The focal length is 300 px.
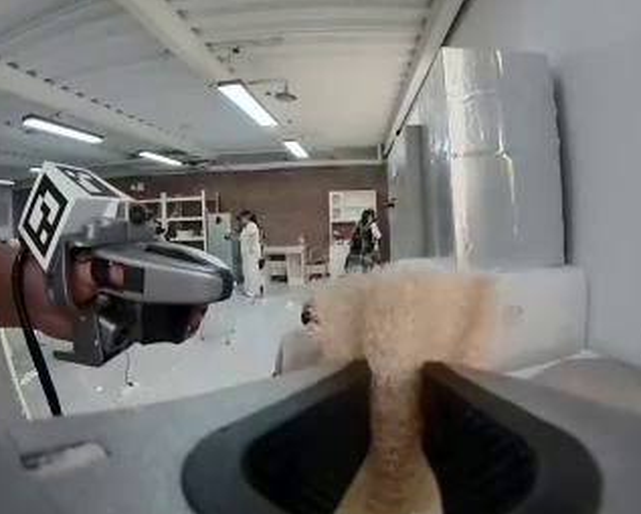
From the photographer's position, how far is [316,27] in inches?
79.97

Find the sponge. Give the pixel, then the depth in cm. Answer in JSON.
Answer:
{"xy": [405, 296], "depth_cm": 11.1}

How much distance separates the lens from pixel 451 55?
2.320ft

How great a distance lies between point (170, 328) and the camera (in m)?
0.256

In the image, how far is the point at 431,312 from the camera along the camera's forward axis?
11.1 centimetres

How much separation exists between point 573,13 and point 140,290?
1.166m

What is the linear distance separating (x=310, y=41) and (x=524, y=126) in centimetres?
225.0

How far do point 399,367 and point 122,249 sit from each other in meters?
0.226

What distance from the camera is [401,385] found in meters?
0.110

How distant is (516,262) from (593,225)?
25.0cm

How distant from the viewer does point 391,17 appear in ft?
5.939

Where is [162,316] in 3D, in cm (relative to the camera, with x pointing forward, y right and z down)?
(25.2, -13.0, 5.0)

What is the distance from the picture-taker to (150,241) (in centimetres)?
27.7

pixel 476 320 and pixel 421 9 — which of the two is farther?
pixel 421 9

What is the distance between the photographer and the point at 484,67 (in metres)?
0.694

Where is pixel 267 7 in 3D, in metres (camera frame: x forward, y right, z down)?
(1.781, -0.471, -1.723)

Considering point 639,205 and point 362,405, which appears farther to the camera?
point 639,205

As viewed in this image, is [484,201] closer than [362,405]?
No
